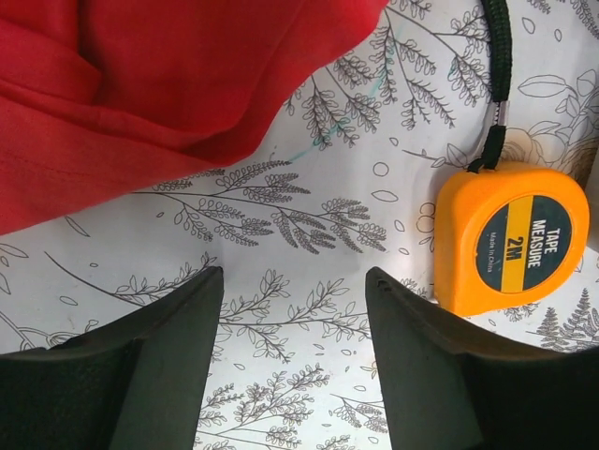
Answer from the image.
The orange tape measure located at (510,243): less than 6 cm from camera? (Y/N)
N
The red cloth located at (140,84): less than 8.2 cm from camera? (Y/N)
N
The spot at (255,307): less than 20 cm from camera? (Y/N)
Y
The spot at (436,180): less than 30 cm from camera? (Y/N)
Y
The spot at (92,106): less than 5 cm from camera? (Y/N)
N
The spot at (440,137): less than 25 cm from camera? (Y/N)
Y
